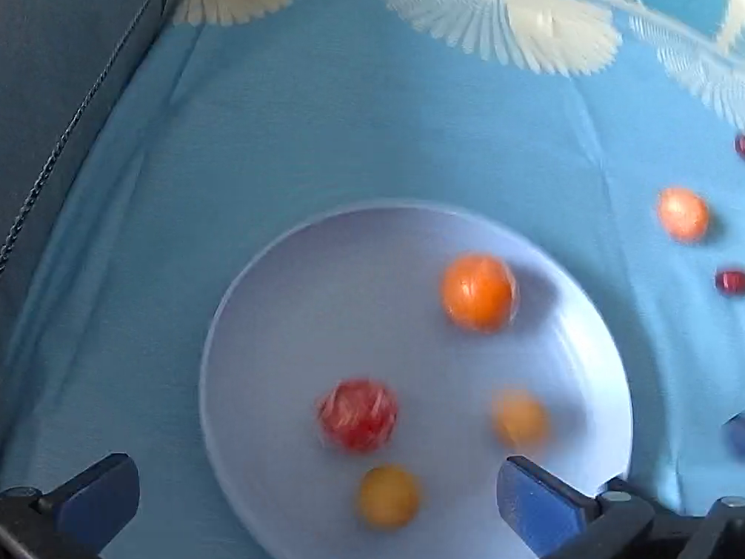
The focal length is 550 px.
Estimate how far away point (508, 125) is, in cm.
35.7
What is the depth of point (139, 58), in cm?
35.7
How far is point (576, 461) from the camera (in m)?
0.231
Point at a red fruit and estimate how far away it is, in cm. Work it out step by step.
Pixel: (356, 415)
Edges: (319, 401), (394, 426)
Span in pixels = √((394 - 319)² + (426 - 401)²) = 79 px
True span ≈ 3.2 cm
Depth = focal length × true span / span in pixels = 550 × 3.2 / 79 = 22.3 cm
